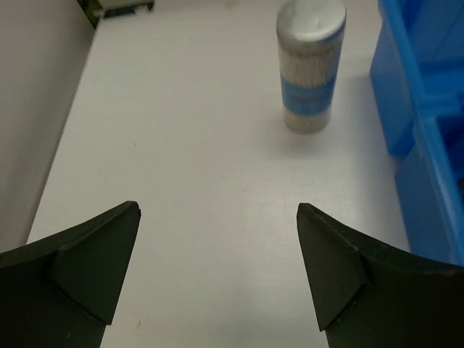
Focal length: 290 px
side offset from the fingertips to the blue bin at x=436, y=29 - right by 0.240 m
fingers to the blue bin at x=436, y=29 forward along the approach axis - 0.250 m
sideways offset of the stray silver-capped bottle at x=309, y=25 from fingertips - right by 0.075 m
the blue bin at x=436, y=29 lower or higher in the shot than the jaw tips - higher
